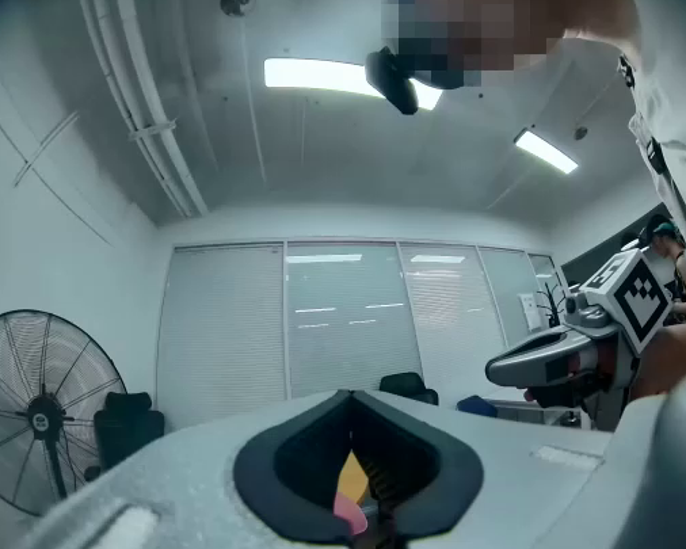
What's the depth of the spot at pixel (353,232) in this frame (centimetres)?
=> That's 200 cm.
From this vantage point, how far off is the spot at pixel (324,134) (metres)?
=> That's 2.03 m.
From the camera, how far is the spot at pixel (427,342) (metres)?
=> Estimated at 1.66 m.
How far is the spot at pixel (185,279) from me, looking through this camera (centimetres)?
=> It's roughly 153 cm from the lens.
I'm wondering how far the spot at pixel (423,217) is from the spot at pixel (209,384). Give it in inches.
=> Looks like 104 in.
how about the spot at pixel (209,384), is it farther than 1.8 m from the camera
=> No
